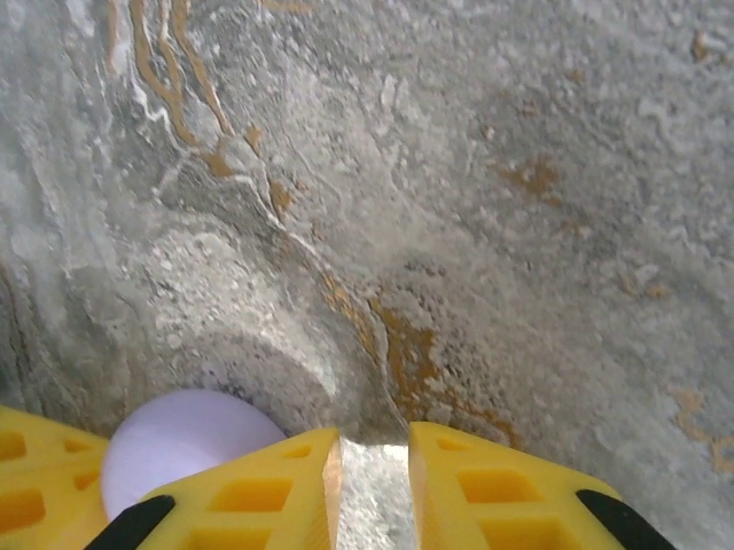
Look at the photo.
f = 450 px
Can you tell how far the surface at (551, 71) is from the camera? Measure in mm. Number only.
70
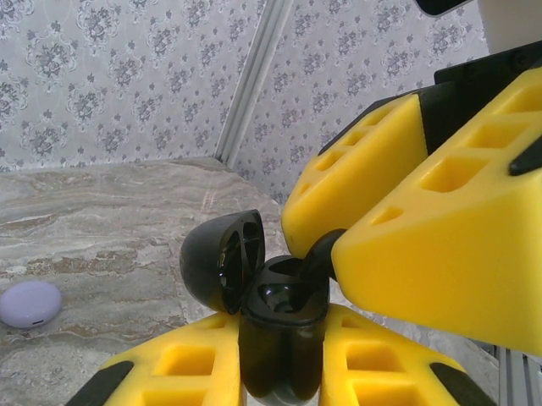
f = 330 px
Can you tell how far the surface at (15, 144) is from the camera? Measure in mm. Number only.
495
